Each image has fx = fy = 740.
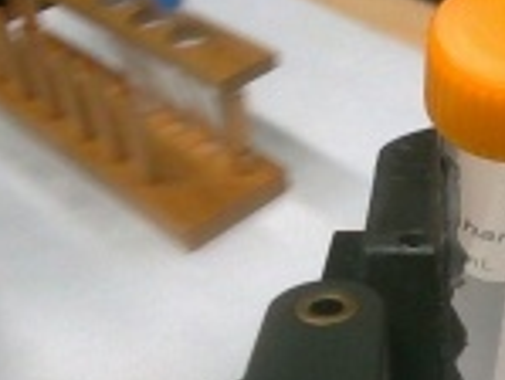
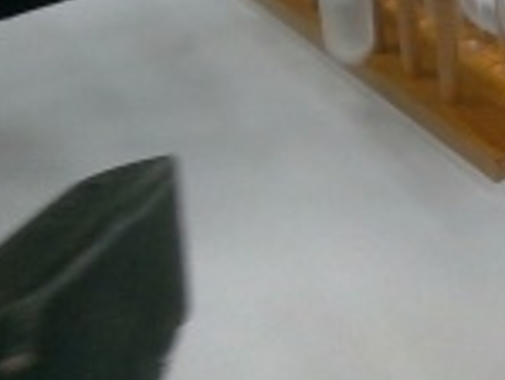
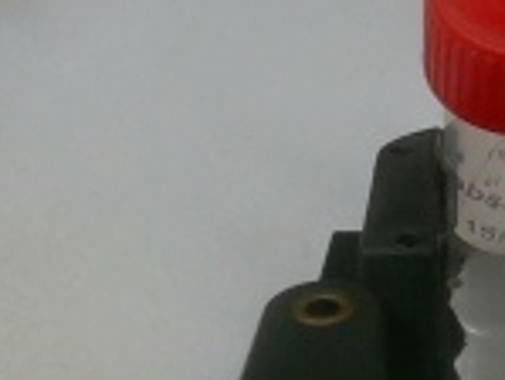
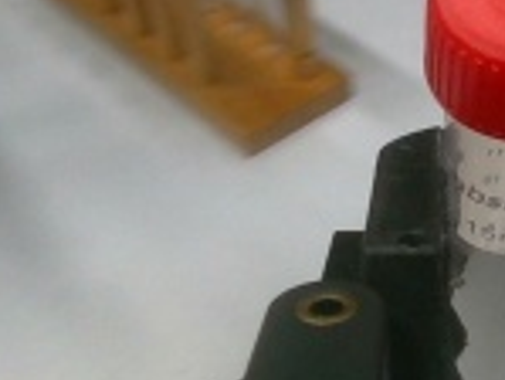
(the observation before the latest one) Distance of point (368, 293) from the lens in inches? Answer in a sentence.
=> The distance from the camera to point (368, 293) is 2.8 inches.
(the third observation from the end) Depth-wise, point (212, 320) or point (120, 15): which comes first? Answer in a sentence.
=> Comparing how far point (212, 320) and point (120, 15) are from the camera, the nearer is point (212, 320).
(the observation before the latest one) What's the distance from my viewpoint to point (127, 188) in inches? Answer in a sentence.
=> The estimated depth of point (127, 188) from the camera is 9.1 inches.
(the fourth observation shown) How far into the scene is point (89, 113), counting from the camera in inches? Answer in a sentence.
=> The z-distance from the camera to point (89, 113) is 15.4 inches.
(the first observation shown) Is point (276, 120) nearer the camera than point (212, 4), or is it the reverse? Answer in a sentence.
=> In the comparison between point (276, 120) and point (212, 4), the closer to the camera is point (276, 120).
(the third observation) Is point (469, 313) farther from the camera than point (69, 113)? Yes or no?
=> no
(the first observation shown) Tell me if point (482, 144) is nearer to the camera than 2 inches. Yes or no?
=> no
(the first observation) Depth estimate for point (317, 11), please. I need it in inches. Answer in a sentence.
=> Relative to the camera, point (317, 11) sits at a depth of 22.8 inches.
